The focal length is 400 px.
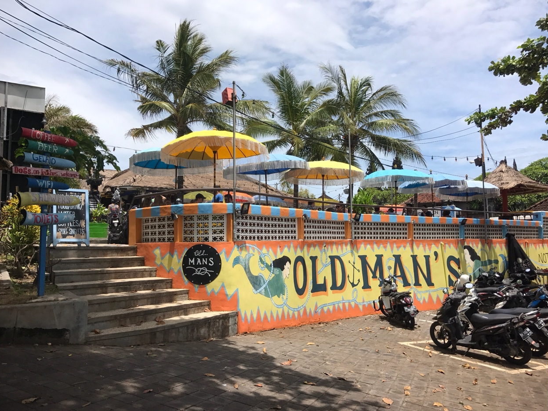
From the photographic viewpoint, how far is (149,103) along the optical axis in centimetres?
1716

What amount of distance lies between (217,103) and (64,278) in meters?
13.0

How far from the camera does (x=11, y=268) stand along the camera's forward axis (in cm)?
694

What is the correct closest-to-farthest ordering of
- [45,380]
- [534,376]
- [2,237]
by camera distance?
[45,380], [534,376], [2,237]

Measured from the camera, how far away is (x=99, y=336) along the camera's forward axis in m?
5.30

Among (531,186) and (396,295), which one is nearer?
(396,295)

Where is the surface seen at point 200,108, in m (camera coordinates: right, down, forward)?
(-3.22, -4.24, 17.54)

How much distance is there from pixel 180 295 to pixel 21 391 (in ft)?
11.9

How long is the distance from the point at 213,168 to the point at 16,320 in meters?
6.73

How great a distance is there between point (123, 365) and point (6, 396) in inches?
50.5

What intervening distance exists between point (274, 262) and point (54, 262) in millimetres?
3920

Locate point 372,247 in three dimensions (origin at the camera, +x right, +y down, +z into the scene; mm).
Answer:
(2605, 1115, 10631)

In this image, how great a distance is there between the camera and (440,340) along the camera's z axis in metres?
7.47

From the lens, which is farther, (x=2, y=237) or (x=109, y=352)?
(x=2, y=237)

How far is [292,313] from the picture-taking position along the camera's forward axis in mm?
8149

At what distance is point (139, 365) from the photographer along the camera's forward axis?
465 centimetres

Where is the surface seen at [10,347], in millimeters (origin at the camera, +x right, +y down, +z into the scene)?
(-3102, 1665, 4720)

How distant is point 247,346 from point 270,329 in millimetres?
1426

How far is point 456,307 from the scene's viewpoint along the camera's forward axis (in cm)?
717

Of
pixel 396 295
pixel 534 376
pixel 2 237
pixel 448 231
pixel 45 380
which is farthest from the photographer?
pixel 448 231

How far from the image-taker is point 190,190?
23.4ft

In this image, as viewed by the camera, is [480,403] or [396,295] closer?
[480,403]

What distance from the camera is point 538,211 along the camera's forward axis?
18.0 m
